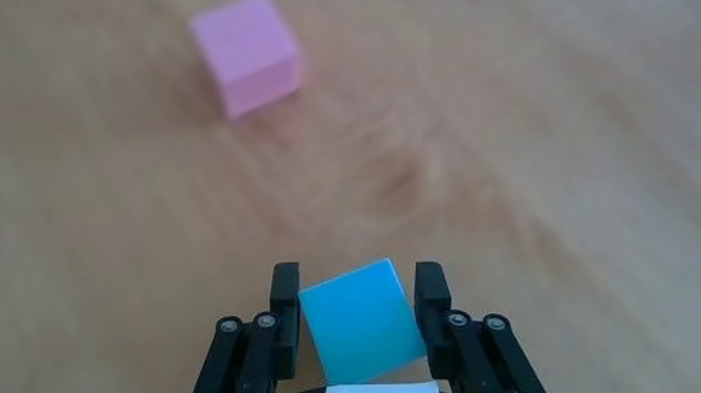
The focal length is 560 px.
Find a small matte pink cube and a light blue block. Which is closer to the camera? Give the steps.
Small matte pink cube: at (243, 36), depth ≈ 20.3 cm
Light blue block: at (356, 312), depth ≈ 16.6 cm
Comparison: 16.6 < 20.3
Closer: light blue block
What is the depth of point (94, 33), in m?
0.235
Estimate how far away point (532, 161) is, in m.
0.222
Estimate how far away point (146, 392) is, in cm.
18.2
